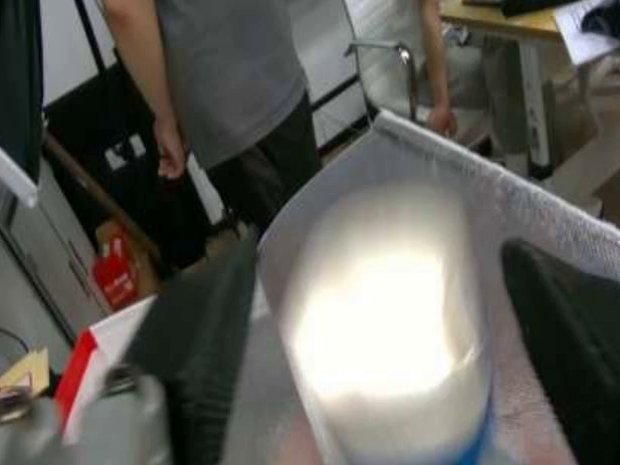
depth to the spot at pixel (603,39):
35.9 inches.
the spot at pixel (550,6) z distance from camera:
40.6 inches.
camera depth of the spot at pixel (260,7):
40.7 inches.
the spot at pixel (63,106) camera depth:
89.8 inches.
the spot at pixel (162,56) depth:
39.1 inches.
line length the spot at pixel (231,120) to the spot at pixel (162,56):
6.4 inches.
